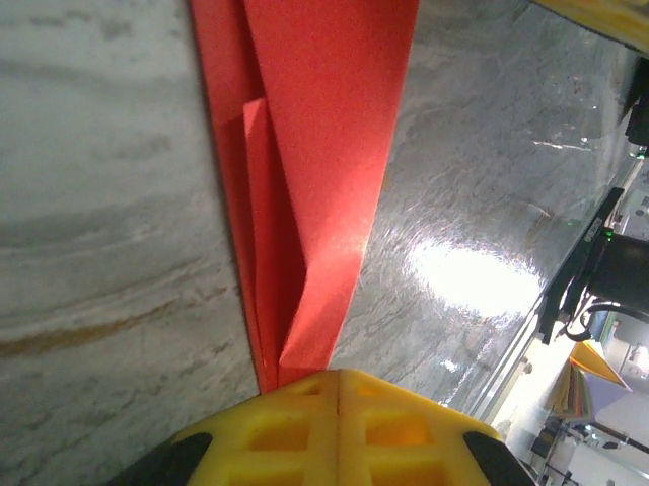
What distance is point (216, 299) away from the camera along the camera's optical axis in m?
0.061

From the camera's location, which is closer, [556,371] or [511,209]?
[511,209]

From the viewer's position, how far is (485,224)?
14.5cm

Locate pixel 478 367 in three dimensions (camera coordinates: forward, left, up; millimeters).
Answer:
(211, -79, -66)

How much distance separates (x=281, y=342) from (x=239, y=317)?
12 millimetres

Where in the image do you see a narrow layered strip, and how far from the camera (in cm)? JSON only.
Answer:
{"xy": [314, 132], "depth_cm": 6.4}

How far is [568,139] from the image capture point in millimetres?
200

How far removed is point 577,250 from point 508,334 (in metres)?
0.154

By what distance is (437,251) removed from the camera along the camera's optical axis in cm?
12.0

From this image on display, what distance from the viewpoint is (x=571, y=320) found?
33.5cm

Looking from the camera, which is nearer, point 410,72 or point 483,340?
point 410,72

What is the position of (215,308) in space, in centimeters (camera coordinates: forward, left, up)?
(6.2, 1.8, -1.0)

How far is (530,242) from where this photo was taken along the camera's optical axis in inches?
8.31

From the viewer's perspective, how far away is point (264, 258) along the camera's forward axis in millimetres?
65

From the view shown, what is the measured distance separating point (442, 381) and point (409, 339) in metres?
0.057

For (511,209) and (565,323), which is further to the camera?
(565,323)

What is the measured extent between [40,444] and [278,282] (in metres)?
0.038

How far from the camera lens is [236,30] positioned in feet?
0.163
